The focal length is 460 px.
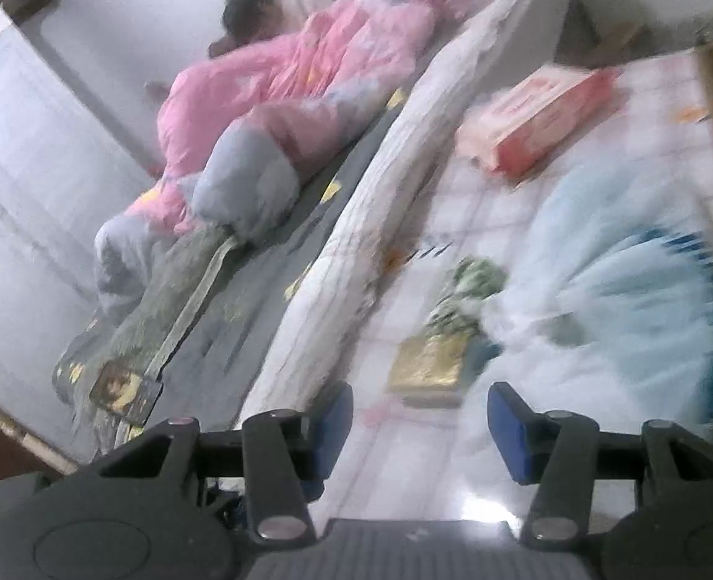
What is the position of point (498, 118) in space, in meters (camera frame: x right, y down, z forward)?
(0.171, -0.214, 0.522)

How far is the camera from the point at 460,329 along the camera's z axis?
380mm

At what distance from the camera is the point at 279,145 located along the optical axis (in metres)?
0.799

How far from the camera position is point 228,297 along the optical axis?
0.752 meters

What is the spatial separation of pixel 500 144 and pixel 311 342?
304 millimetres

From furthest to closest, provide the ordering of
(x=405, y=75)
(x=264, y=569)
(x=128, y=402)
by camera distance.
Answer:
(x=405, y=75) → (x=128, y=402) → (x=264, y=569)

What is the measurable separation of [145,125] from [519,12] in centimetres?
338.8

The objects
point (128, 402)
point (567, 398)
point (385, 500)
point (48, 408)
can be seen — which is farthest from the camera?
point (48, 408)

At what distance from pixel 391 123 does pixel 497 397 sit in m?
0.750

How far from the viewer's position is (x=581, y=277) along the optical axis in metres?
0.226

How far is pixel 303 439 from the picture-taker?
0.289 feet

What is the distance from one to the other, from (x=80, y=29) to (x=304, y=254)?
13.597 ft

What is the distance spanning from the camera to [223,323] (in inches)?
27.39

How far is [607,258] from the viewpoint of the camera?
0.733 feet

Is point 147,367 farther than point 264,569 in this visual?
Yes

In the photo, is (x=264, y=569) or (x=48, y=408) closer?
(x=264, y=569)

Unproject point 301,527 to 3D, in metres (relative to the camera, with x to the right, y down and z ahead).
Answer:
(-0.009, 0.034, 0.059)

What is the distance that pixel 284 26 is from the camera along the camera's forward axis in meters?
1.775

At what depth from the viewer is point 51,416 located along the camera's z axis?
2.328 meters

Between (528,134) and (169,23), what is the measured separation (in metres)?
3.205

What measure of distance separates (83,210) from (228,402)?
2.786 m

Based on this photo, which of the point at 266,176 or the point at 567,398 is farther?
the point at 266,176

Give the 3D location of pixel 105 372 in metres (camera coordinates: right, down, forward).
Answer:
(-0.447, 0.143, 0.716)
